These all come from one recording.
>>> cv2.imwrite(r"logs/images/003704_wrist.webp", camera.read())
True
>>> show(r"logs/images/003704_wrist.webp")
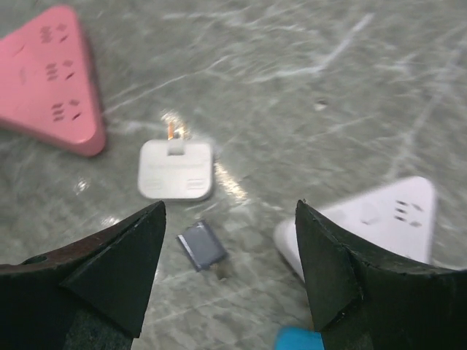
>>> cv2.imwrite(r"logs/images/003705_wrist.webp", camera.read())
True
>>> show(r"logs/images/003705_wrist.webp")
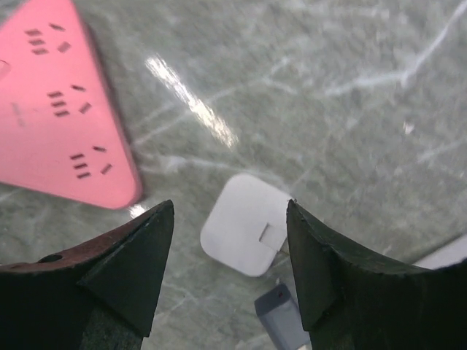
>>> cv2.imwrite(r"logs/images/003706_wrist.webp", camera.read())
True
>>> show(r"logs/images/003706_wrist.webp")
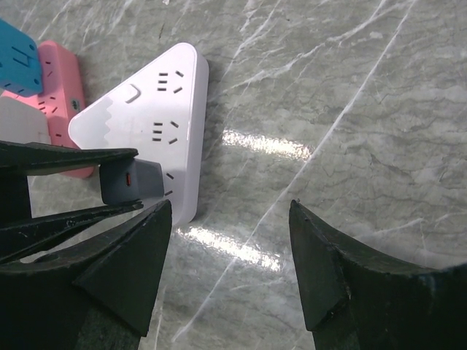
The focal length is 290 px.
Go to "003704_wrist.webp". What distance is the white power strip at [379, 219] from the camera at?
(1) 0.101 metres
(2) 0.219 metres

2

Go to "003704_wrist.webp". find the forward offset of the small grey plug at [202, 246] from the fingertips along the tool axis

0.019 metres.

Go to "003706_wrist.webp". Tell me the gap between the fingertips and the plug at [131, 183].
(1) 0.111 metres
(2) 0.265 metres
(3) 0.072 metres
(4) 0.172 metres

3

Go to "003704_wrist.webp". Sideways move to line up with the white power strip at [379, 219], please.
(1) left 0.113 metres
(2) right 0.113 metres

2

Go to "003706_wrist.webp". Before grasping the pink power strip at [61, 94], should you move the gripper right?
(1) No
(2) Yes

1

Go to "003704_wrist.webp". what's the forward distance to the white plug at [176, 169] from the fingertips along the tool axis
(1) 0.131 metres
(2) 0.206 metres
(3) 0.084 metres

3

